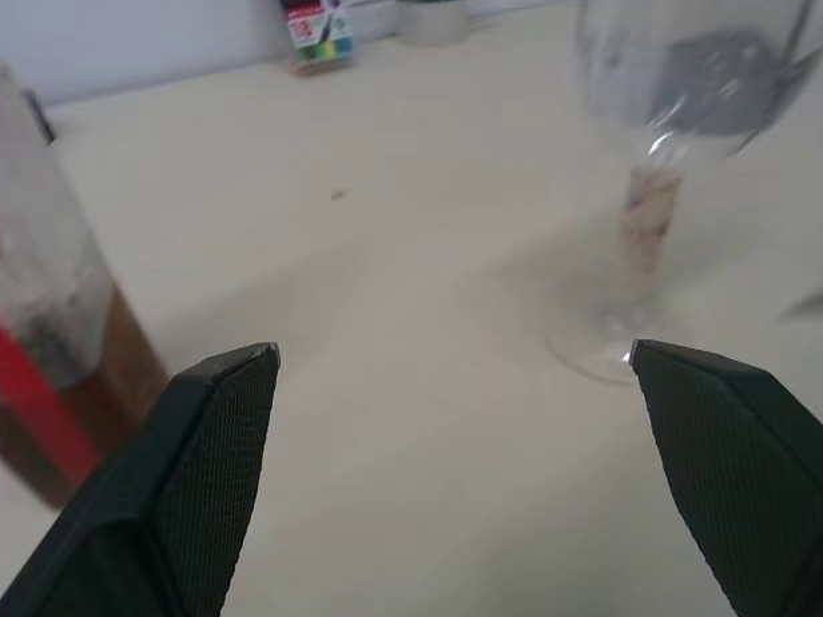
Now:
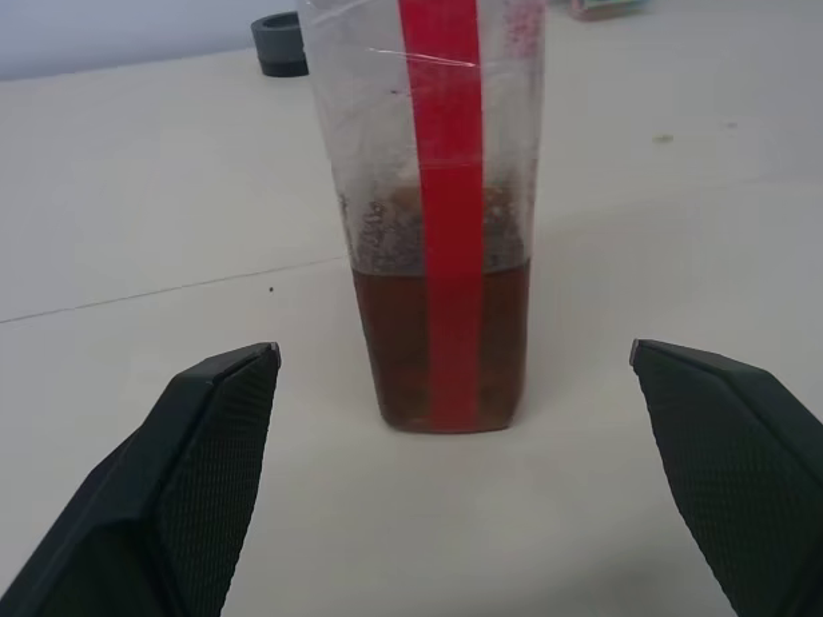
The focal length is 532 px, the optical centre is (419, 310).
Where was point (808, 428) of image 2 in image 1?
on the gripper
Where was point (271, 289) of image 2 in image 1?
out of view
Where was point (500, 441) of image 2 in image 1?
hidden
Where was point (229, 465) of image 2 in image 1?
on the gripper
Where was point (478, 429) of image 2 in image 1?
hidden
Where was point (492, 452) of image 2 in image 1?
hidden
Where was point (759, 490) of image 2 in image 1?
on the gripper
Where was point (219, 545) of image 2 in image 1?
on the gripper
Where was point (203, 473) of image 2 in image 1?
on the gripper
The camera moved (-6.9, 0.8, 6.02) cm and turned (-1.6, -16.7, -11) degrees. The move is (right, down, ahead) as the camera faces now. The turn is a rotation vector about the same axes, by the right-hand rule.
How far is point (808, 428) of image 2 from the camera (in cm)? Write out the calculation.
Same point in image 1: it moves with the camera, so can't triangulate
Depth by eye ≈ 6.5 cm
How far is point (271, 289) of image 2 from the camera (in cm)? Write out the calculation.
Same point in image 1: out of view, so can't triangulate
Depth by eye ≈ 22.6 cm
